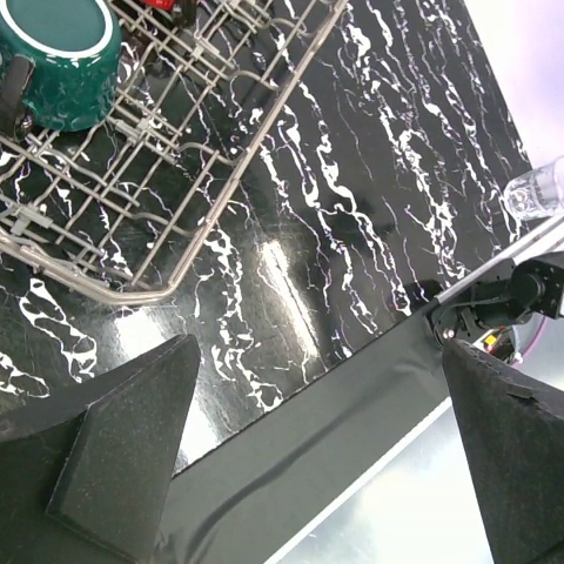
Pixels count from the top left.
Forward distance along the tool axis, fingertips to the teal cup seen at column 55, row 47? 0.244 m
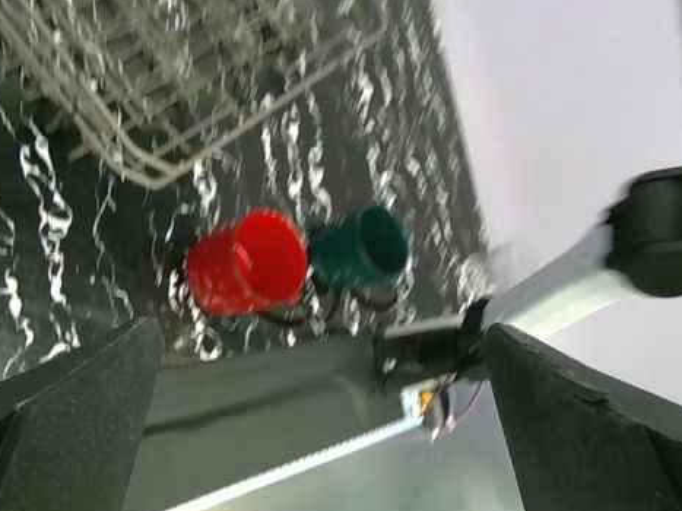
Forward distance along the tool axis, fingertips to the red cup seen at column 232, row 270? 0.228 m
